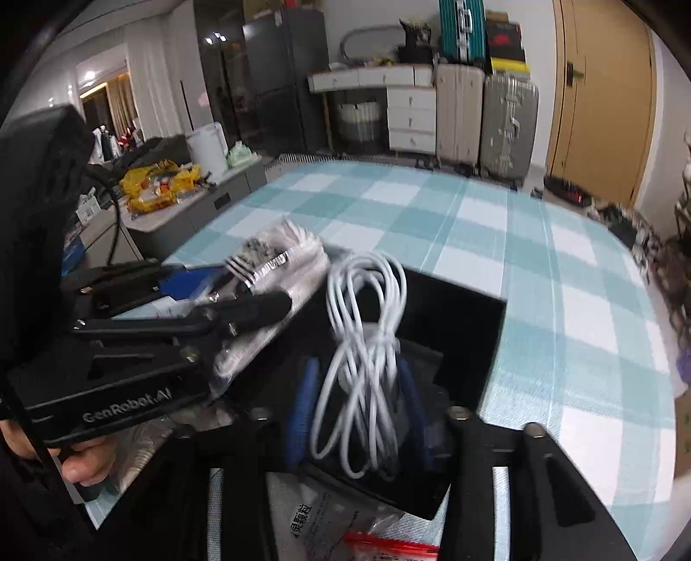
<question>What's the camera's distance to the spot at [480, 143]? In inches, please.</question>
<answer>about 54.4 in</answer>
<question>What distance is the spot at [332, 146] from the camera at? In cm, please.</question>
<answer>about 201.5 cm</answer>
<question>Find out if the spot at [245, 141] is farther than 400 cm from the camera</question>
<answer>nope</answer>
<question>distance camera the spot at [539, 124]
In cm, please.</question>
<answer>about 133.4 cm</answer>
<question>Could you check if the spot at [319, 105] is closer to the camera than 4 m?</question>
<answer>yep</answer>
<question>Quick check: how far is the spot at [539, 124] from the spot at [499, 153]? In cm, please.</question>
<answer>about 64.0 cm</answer>
